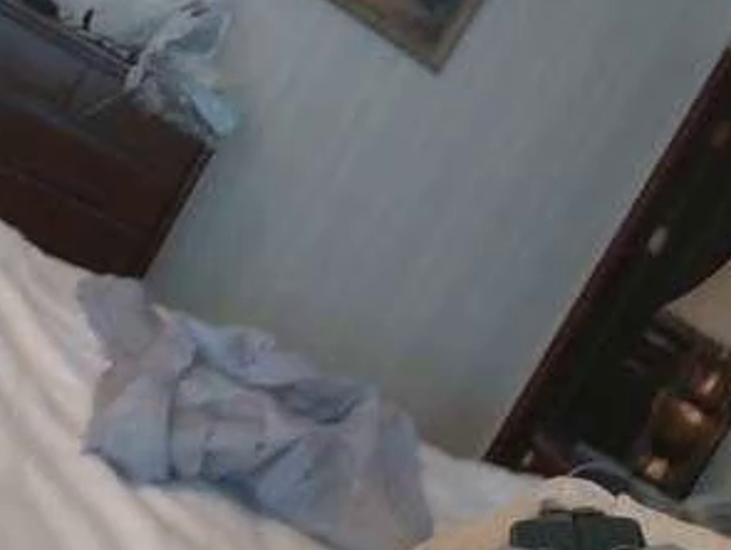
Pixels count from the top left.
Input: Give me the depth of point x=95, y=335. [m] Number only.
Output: 1.26
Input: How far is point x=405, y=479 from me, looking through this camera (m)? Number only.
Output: 1.30
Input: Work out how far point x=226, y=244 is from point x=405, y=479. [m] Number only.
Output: 2.22
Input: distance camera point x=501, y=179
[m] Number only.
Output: 3.61
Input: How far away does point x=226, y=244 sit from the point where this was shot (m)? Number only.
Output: 3.43
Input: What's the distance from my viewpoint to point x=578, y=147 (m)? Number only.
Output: 3.65
